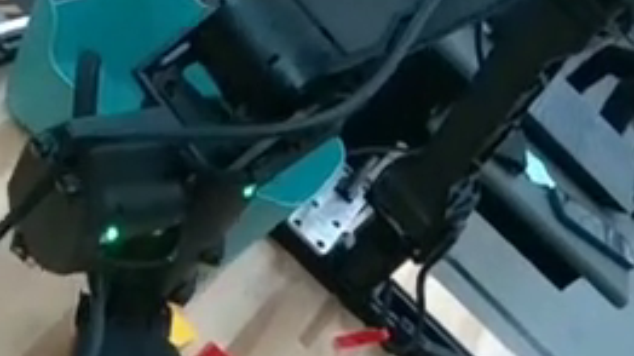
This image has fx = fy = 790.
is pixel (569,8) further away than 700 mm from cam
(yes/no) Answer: No
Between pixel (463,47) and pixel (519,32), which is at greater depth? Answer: pixel (463,47)
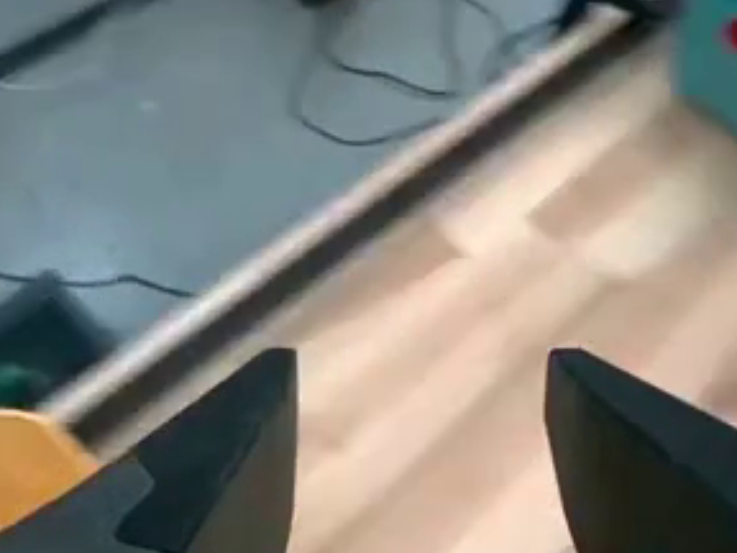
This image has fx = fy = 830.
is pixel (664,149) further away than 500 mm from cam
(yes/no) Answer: Yes
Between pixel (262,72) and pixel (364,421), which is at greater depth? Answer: pixel (262,72)
